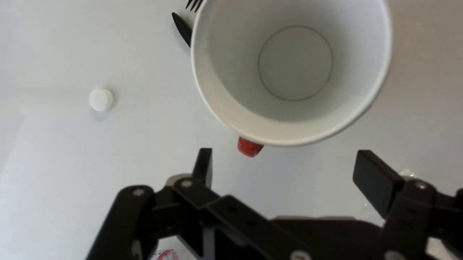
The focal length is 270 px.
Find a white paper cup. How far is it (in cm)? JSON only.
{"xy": [291, 55], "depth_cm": 24.2}
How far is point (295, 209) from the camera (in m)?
0.278
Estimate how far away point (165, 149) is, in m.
0.310
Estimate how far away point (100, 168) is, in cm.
34.0
